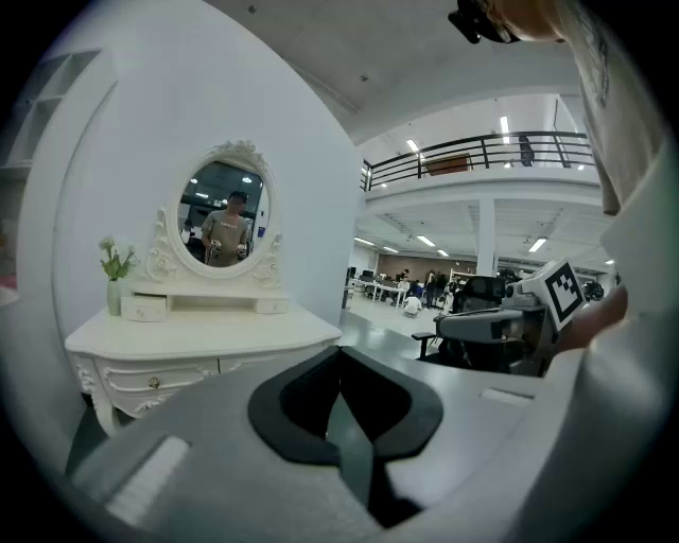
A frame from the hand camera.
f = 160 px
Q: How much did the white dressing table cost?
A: Can't tell from the photo
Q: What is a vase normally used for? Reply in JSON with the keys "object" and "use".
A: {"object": "vase", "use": "holding flowers"}
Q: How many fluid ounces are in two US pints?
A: There are 32 US fluid ounces in two US pints.
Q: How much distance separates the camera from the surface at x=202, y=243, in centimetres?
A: 64.9 cm
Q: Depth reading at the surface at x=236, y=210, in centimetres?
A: 74.2 cm
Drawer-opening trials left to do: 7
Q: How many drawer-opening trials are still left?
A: 7 trials
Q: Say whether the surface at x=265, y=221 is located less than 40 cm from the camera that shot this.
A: No
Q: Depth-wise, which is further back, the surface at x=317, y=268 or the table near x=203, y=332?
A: The surface at x=317, y=268
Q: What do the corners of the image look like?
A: Black, with a rounded edge
